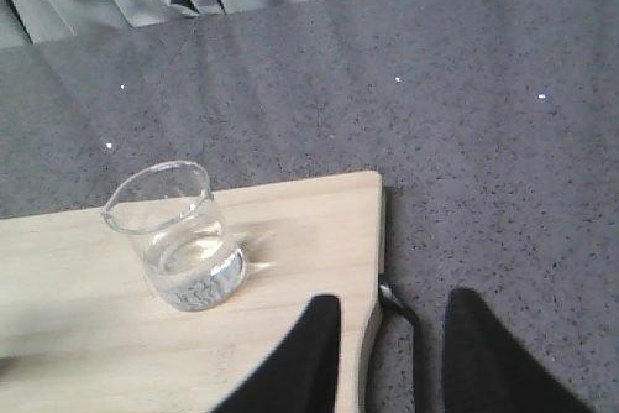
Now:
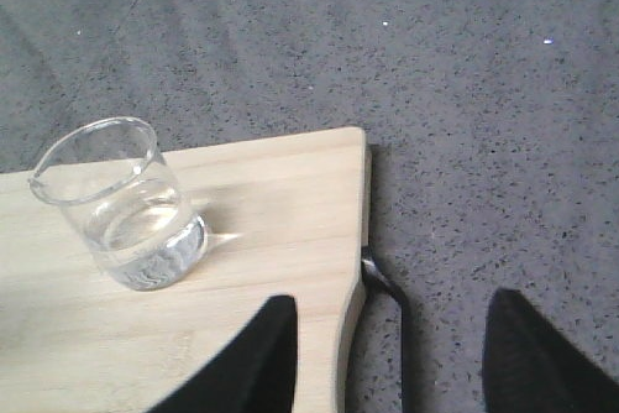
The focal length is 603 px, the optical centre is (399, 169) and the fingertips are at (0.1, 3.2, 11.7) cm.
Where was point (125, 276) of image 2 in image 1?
[176, 297]
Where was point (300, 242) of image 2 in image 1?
[325, 270]
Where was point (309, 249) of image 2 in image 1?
[333, 275]
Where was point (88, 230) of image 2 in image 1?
[148, 257]
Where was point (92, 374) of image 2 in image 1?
[148, 381]
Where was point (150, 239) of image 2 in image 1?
[199, 265]
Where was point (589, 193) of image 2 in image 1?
[577, 229]
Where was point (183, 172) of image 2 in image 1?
[225, 209]
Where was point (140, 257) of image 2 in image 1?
[190, 281]
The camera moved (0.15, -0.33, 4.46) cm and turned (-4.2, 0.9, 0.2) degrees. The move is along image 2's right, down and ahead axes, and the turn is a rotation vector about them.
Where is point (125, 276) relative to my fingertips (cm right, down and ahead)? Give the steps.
Match in image 1: (176, 297)
Lens distortion: small
Without the rotation = (176, 297) rotated by (4.2, -0.9, -0.2) degrees = (168, 253)
Parallax in x = 168 - 125 = 43 px
Pixels from centre = 168 - 399 = -231 px
Depth = (focal length × move right - pixels from centre × move ahead) / parallax = (603 × 0.15 - (-231) × 4.46) / 43 = (90.45 - (-1030.26)) / 43 = 1120.71 / 43 = 26.1 cm
Right of the camera ≈ -11.7 cm
Down from the camera ≈ 4.5 cm
Offset = (right, down, depth) - fingertips = (-11.7, 4.5, 26.1) - (0.1, 3.2, 11.7) = (-11.8, 1.3, 14.4) cm
Between the fingers? no
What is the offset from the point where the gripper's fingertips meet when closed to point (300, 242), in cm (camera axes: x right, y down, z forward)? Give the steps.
Match in image 1: (325, 270)
Lens distortion: small
Without the rotation = (325, 270) rotated by (4.2, -0.9, -0.2) degrees = (316, 225)
Parallax in y = 225 - 242 = -17 px
Pixels from centre = 225 - 169 = 56 px
Depth = (focal length × move down - pixels from centre × move ahead) / parallax = (603 × (-0.33) - 56 × 4.46) / (-17) = (-198.99 - 249.76) / (-17) = -448.75 / (-17) = 26.4 cm
Right of the camera = (x - centre x) × depth / focal length = (300 - 399) × 26.4 / 603 = -4.3 cm
Down from the camera = (y - centre y) × depth / focal length = (242 - 169) × 26.4 / 603 = 3.2 cm
Offset = (right, down, depth) - fingertips = (-4.3, 3.2, 26.4) - (0.1, 3.2, 11.7) = (-4.4, 0.0, 14.7) cm
Between the fingers? no
